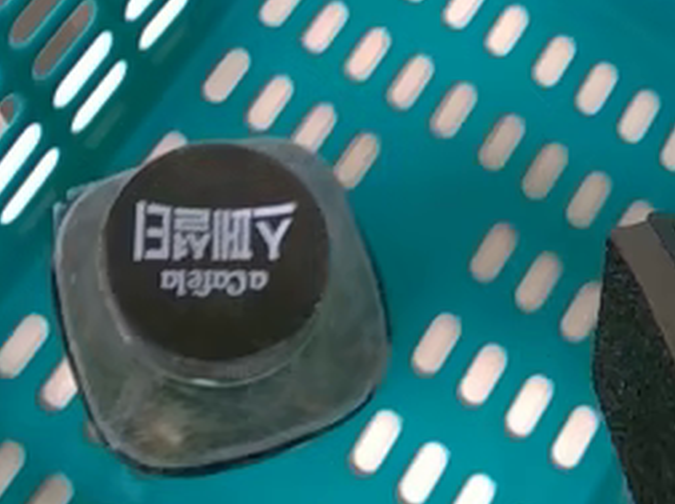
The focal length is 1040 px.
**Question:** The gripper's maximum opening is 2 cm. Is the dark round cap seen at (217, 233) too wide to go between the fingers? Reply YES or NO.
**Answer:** YES

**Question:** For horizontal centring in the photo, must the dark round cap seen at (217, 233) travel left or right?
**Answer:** right

